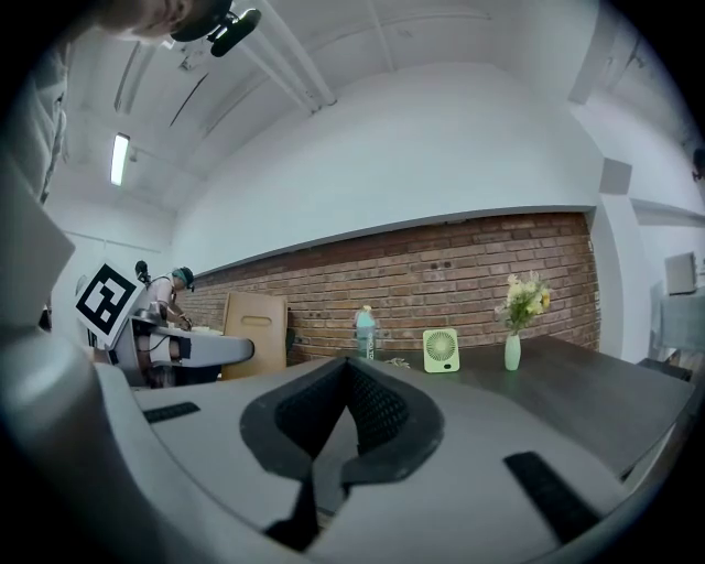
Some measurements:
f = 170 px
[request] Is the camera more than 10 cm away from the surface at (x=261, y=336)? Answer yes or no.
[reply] Yes.
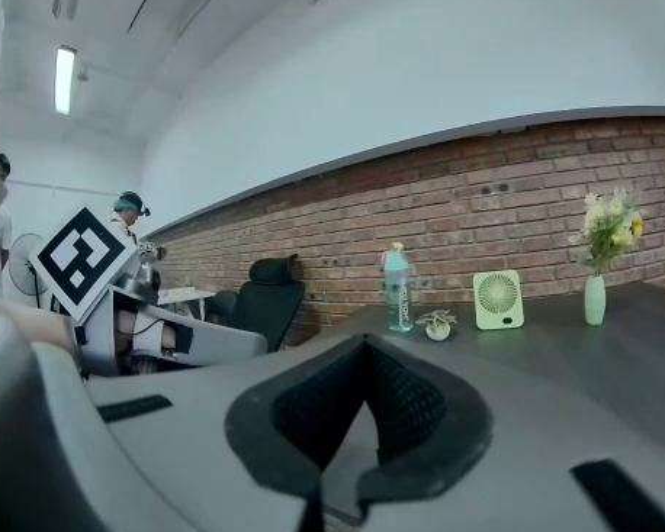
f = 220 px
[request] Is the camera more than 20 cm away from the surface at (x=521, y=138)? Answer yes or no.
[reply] Yes.
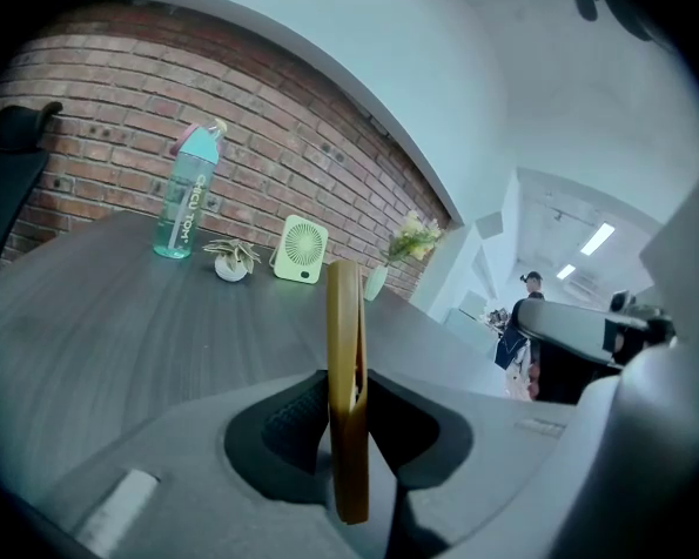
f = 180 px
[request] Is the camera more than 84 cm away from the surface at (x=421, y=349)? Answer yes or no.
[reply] No.
